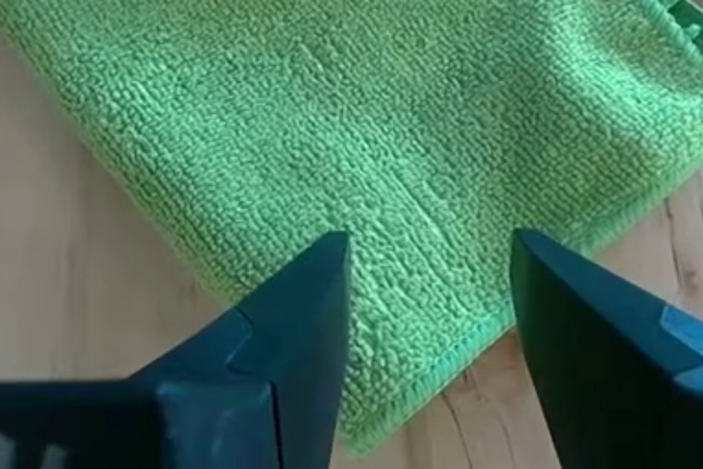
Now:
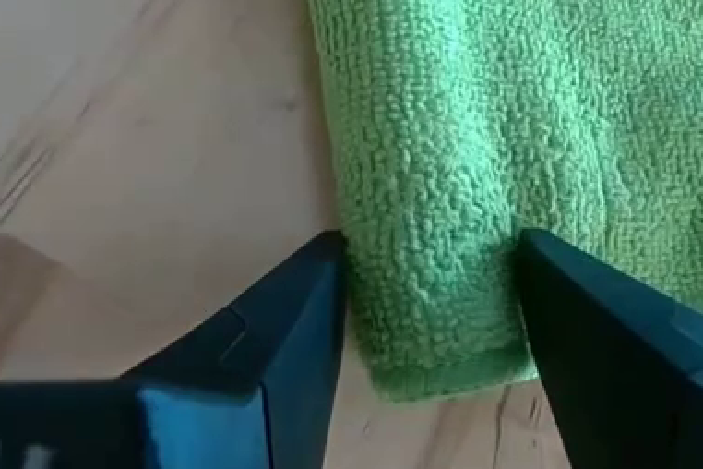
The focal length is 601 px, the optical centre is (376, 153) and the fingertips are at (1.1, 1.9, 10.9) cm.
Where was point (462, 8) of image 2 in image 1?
[251, 170]
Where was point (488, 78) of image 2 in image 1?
[297, 197]
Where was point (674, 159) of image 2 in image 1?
[465, 153]
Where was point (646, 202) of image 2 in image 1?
[461, 199]
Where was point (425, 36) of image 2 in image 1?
[230, 221]
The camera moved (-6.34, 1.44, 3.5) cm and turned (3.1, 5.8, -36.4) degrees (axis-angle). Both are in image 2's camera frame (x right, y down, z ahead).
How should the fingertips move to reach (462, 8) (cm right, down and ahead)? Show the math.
Same point in image 1: (251, 170)
Lens distortion: small
With the camera's turn undone = (251, 170) rotated by (-3.1, -5.8, 36.4) degrees = (195, 103)
Shift in x = 195 - 462 = -267 px
Pixels from centre = 195 - 376 = -181 px
Depth = (focal length * move right - pixels from centre * move ahead) / shift = (601 * (-6.34) - (-181) * 3.5) / (-267) = (-3810.34 - (-633.5)) / (-267) = -3176.84 / (-267) = 11.9 cm
Right of the camera = (x - centre x) * depth / focal length = (462 - 376) * 11.9 / 601 = 1.7 cm
Down from the camera = (y - centre y) * depth / focal length = (8 - 153) * 11.9 / 601 = -2.9 cm
From the fingertips = (right, down, depth) - fingertips = (1.7, -2.9, 11.9) - (1.1, 1.9, 10.9) = (0.6, -4.8, 1.0) cm
Is that point where the fingertips would close? no
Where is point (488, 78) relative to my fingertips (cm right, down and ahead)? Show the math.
Same point in image 1: (297, 197)
Lens distortion: small
With the camera's turn undone = (297, 197) rotated by (-3.1, -5.8, 36.4) degrees = (217, 153)
Shift in x = 217 - 488 = -271 px
Pixels from centre = 217 - 376 = -159 px
Depth = (focal length * move right - pixels from centre * move ahead) / shift = (601 * (-6.34) - (-159) * 3.5) / (-271) = (-3810.34 - (-556.5)) / (-271) = -3253.84 / (-271) = 12.0 cm
Right of the camera = (x - centre x) * depth / focal length = (488 - 376) * 12.0 / 601 = 2.2 cm
Down from the camera = (y - centre y) * depth / focal length = (78 - 153) * 12.0 / 601 = -1.5 cm
From the fingertips = (right, down, depth) - fingertips = (2.2, -1.5, 12.0) - (1.1, 1.9, 10.9) = (1.1, -3.4, 1.1) cm
Is that point where the fingertips would close? no
